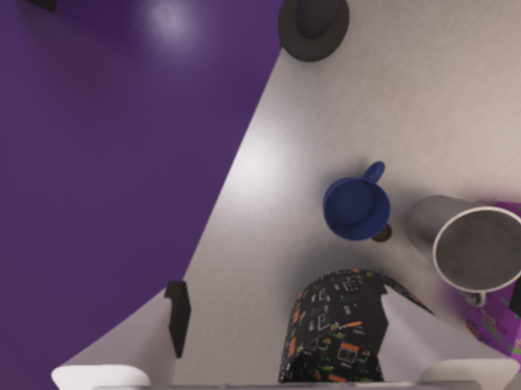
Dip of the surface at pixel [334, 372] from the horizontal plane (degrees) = 0
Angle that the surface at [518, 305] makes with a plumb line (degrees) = 0
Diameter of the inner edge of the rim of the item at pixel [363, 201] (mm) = 78
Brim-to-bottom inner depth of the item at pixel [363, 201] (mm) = 56
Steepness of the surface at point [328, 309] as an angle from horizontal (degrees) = 85
